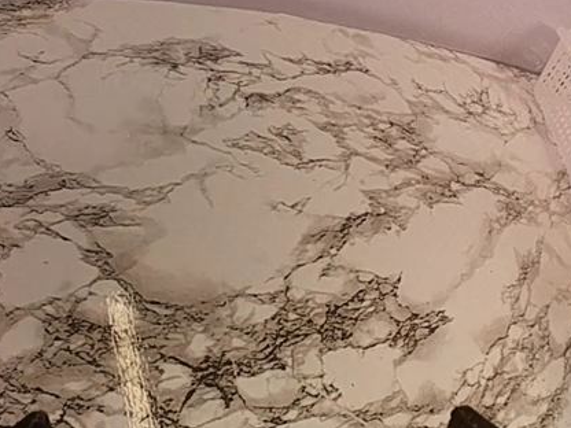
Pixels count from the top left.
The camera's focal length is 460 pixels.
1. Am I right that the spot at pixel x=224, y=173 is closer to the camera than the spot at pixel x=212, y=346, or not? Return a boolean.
false
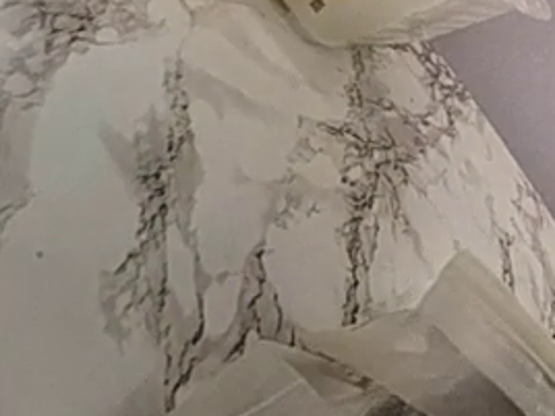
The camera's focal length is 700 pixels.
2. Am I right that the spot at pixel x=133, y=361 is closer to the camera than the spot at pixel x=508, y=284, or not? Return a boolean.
true
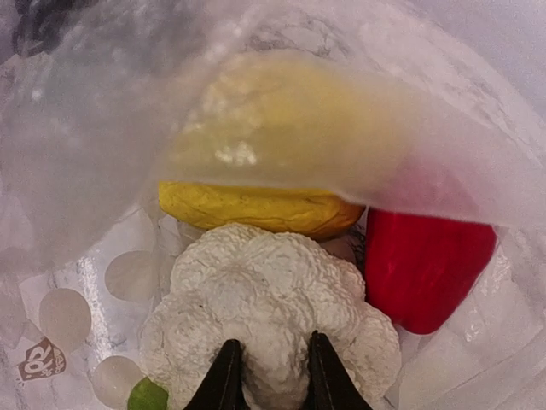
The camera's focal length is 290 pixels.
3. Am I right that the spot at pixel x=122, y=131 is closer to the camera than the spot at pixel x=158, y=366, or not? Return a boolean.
false
